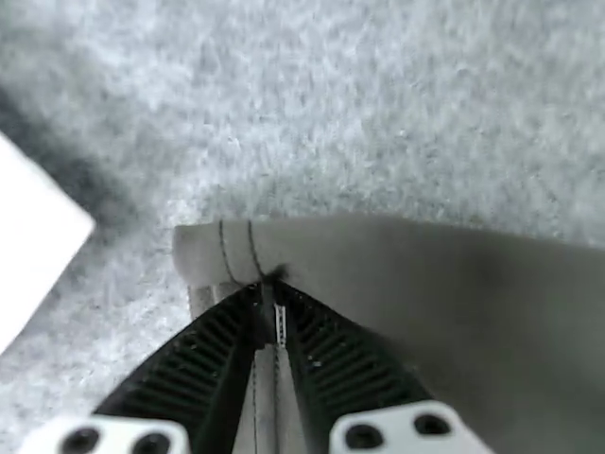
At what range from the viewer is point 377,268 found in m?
0.117

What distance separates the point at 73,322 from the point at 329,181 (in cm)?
8.2

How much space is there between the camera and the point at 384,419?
75mm

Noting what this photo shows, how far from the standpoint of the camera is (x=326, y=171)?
0.110 m

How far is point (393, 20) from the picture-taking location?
0.328 feet

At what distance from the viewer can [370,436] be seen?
2.91 inches

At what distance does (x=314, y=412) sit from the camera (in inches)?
3.19

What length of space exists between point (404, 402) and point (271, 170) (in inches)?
2.40

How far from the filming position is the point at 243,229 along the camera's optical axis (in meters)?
0.113

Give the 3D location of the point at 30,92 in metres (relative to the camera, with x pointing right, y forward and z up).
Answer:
(-0.062, 0.104, 0.031)

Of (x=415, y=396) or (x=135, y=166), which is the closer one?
(x=415, y=396)

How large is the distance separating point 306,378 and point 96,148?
2.94 inches

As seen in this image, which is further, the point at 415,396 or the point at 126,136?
the point at 126,136

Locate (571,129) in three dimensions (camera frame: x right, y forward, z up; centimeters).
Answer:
(7.1, 10.9, 2.3)

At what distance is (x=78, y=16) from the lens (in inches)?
3.88

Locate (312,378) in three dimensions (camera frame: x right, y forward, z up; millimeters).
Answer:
(4, 89, -32)

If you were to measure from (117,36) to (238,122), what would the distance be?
1.31 inches

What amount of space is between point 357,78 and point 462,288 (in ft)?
0.206

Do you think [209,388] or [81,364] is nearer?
[209,388]

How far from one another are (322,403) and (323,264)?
0.042m

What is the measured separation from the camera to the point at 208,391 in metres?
0.086
